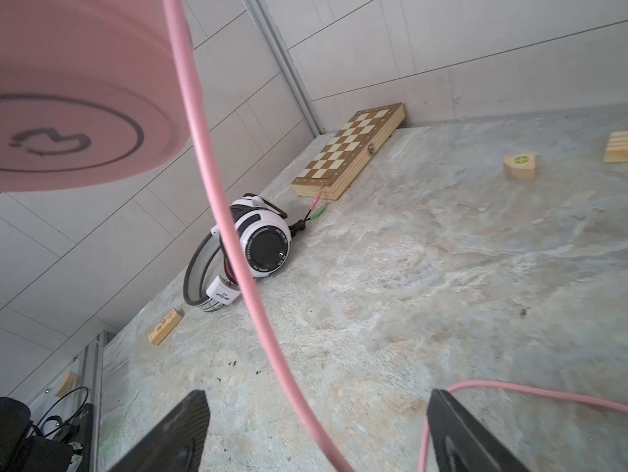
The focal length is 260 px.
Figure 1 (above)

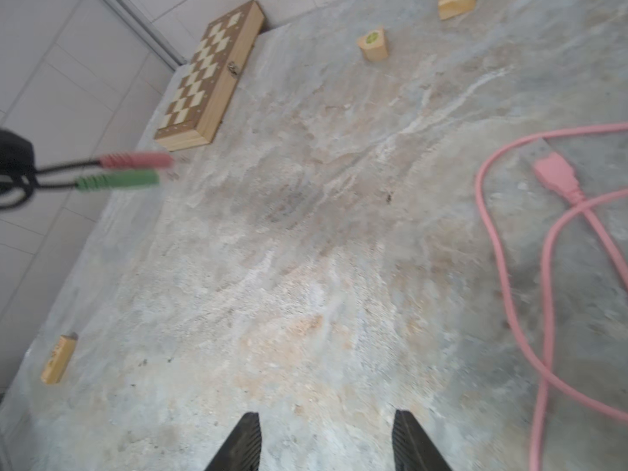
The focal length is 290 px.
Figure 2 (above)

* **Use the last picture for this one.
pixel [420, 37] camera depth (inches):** 12.1
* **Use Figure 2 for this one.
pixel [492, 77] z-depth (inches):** 9.5
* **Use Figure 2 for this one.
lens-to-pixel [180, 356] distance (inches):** 12.2
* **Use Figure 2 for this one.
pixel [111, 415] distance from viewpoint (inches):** 13.1
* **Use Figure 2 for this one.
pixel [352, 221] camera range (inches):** 10.2
